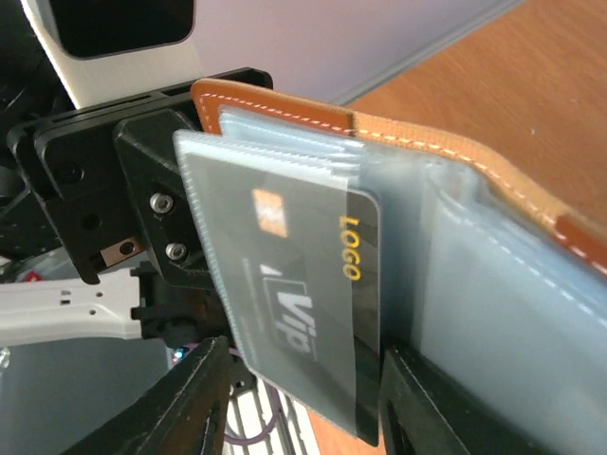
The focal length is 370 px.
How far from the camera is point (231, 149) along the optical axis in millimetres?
81

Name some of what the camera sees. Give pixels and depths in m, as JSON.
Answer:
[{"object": "black card", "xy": [314, 284], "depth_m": 0.082}]

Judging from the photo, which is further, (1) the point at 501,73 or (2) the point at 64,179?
(1) the point at 501,73

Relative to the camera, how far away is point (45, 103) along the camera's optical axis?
0.547ft

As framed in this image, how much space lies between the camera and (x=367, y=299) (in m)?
0.075

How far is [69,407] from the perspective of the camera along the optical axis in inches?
21.58

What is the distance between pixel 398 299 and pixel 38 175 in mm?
115

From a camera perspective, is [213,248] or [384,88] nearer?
[213,248]

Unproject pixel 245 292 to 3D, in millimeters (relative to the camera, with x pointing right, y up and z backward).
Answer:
(-15, -18, -101)

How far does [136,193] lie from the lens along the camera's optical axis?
0.398 feet

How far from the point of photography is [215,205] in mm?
90

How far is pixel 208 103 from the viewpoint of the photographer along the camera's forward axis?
0.101 metres

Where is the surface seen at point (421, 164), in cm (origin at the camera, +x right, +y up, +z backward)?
(2.0, 1.0, -6.3)

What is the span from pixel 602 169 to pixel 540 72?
16.2 cm

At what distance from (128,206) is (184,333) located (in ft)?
0.985

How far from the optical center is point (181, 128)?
4.49 inches

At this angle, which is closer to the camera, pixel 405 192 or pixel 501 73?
pixel 405 192

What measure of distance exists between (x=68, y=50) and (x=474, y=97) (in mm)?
524
